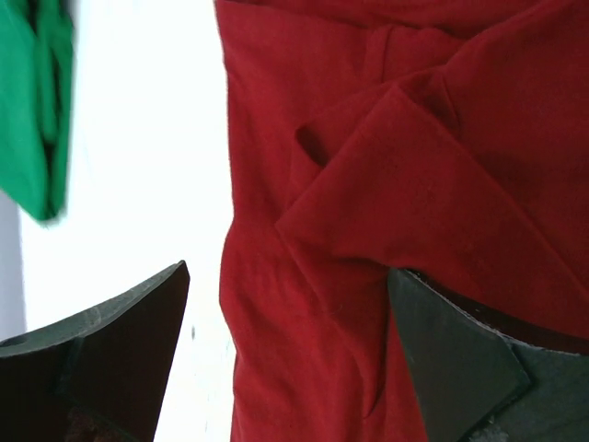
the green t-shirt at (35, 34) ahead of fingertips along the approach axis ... 25 cm
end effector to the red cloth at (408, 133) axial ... 2 cm
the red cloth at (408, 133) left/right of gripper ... right
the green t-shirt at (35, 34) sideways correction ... left by 23 cm
